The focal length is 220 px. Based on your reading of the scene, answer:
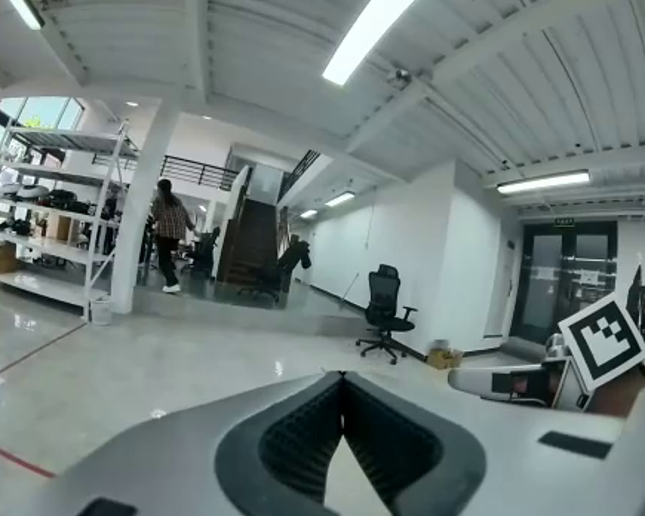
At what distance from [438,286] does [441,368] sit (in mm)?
1012

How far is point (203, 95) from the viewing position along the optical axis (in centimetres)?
215.7

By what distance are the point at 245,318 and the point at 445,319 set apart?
2.57 m

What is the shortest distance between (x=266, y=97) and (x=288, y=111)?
34.4cm

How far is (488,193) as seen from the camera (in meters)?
2.92

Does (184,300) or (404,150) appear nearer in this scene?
(184,300)

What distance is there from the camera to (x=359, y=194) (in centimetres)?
479.3

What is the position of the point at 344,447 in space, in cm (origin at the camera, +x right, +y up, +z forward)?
(10.8, -103.4, 99.2)

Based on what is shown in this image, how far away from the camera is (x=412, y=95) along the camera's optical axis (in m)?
1.76

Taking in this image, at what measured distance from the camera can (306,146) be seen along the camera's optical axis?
2.90 meters

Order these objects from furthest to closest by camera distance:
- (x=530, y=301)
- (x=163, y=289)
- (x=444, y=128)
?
(x=530, y=301) > (x=163, y=289) > (x=444, y=128)

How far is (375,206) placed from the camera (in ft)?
13.55

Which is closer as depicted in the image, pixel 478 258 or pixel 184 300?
pixel 184 300

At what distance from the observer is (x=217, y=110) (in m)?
2.39

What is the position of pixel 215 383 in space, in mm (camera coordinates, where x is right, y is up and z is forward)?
(-771, -882, 1390)

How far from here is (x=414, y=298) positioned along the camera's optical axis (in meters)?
2.88

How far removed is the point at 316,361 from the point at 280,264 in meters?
1.75

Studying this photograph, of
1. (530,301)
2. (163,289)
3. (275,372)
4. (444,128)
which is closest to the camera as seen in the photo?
(275,372)

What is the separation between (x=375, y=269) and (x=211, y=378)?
9.907 feet

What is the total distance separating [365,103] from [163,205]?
267.1 centimetres

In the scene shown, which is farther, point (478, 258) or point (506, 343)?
point (506, 343)

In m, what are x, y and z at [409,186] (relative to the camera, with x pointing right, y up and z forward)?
(1.389, 1.167, 3.352)

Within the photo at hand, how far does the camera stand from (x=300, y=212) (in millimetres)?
6121
